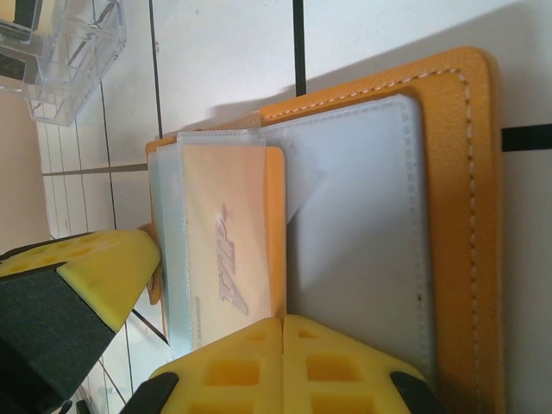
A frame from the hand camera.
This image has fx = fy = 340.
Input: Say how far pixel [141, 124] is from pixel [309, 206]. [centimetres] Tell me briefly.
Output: Pixel [309, 206] lies at a distance from pixel [141, 124] of about 14.3 cm.
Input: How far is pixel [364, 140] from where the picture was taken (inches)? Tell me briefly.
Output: The distance from the camera to pixel [364, 140] is 2.7 in.
